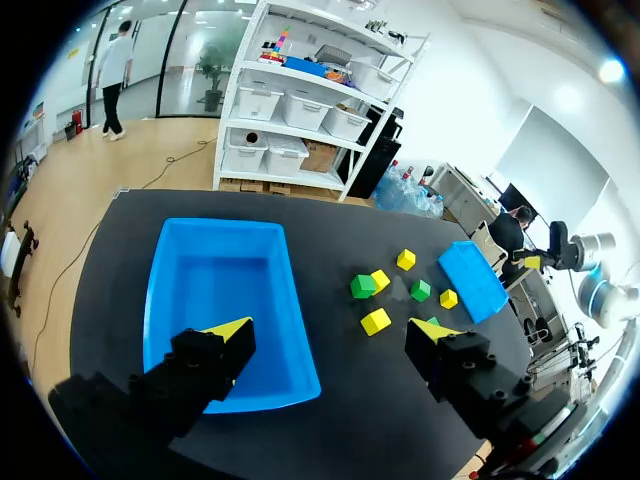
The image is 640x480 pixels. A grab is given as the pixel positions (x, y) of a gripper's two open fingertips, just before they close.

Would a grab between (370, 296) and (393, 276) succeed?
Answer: No

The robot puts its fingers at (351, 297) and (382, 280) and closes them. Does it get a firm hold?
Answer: Yes

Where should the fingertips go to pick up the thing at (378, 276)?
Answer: [[347, 283], [387, 290]]

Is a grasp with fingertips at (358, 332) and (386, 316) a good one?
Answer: Yes

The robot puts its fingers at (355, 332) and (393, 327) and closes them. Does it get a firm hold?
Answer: Yes

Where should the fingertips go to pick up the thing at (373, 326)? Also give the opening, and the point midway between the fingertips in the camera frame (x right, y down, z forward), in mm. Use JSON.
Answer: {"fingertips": [[372, 306], [383, 340]], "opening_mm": 62, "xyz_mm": [79, 129, 324]}

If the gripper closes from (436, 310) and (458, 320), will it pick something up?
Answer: No

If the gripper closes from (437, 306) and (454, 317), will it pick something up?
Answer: No

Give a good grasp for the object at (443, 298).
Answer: [[439, 291], [451, 312]]

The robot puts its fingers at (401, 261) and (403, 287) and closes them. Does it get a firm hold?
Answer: No

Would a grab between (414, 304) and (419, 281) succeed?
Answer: Yes

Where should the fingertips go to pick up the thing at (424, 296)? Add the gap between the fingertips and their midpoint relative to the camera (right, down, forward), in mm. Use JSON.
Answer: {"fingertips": [[405, 284], [429, 298]], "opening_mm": 70, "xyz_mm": [188, 100, 413]}

